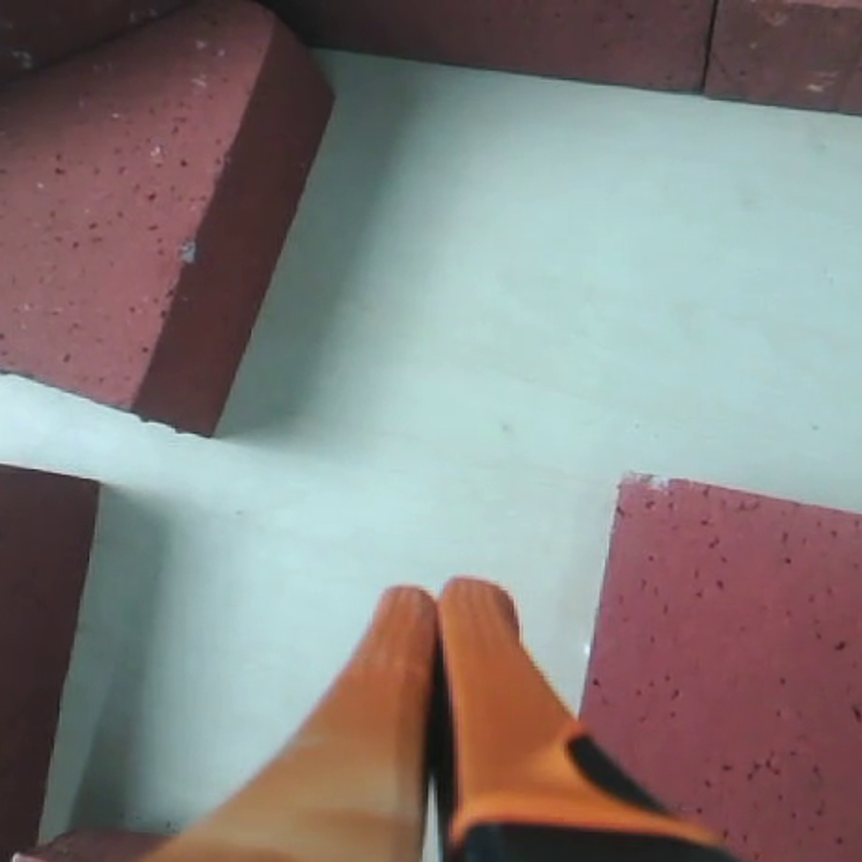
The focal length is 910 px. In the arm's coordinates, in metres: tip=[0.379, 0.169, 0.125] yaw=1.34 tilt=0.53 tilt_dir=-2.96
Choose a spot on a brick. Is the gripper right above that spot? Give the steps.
Brick: at (818, 678)
Spot straight below the gripper: (551, 585)
Offset right in the picture ≈ 0.062 m
Offset up in the picture ≈ -0.014 m
Picture right, in the arm's axes = (cos(yaw), sin(yaw)) = (cos(1.34), sin(1.34)) = (0.229, 0.973)
Picture up, in the arm's axes = (-sin(yaw), cos(yaw)) = (-0.973, 0.229)
Move = offset right * picture right + offset up * picture up = 0.062 * (0.229, 0.973) + (-0.014) * (-0.973, 0.229) = (0.028, 0.057) m
Target = tip + move = (0.379, 0.169) + (0.028, 0.057) = (0.407, 0.226) m
Length of the move = sqrt(0.028^2 + 0.057^2) = 0.064 m
Lined up (within 0.02 m)? 0.064 >= 0.02, so no
